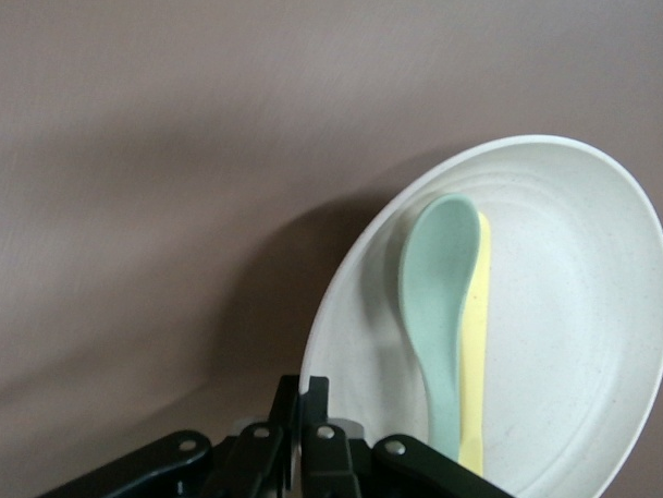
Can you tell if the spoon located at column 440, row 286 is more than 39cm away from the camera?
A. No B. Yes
A
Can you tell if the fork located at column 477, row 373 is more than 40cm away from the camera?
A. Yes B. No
B
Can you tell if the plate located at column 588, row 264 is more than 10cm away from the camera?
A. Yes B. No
A
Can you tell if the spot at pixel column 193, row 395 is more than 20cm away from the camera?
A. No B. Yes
A
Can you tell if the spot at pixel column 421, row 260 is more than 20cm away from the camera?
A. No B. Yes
A
